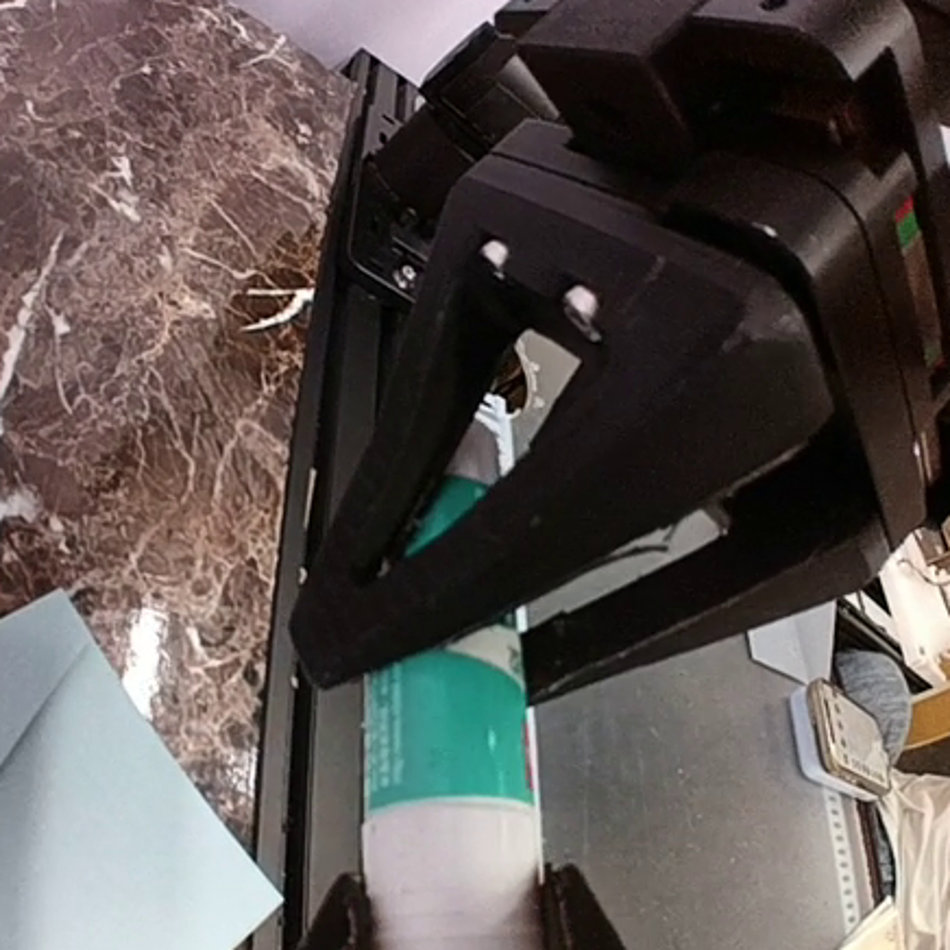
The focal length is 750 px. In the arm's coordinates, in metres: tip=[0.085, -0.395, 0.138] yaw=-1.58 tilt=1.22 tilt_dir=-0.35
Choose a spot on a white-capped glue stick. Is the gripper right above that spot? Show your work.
White-capped glue stick: pixel (452, 855)
Spot straight below the gripper: (150, 929)
Error right in the image ≈ -0.011 m (measured in the arm's xy plane; from this camera angle, the point appears right of the landing spot)
Error up in the image ≈ 0.003 m
Image right, in the arm's axes = (cos(yaw), sin(yaw)) = (cos(-1.58), sin(-1.58)) = (-0.009, -1.000)
Image up, in the arm's axes = (-sin(yaw), cos(yaw)) = (1.000, -0.009)
Move = error right × image right + error up × image up = -0.011 × (-0.009, -1.000) + 0.003 × (1.000, -0.009) = (0.003, 0.011) m
Target = tip + move = (0.085, -0.395) + (0.003, 0.011) = (0.088, -0.384) m
Length of the move = √(0.003² + 0.011²) = 0.011 m
Lined up (within 0.02 m)? 0.011 < 0.02, so yes
